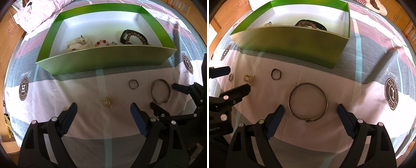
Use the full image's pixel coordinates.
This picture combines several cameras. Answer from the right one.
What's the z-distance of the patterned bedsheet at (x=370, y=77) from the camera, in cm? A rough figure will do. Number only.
13
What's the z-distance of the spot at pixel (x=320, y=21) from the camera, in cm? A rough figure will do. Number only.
17
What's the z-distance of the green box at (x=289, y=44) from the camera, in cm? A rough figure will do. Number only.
10
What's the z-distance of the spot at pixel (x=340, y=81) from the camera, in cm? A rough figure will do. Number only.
13
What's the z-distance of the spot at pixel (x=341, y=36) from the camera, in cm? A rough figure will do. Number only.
6
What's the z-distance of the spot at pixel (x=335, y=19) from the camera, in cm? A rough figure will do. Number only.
18
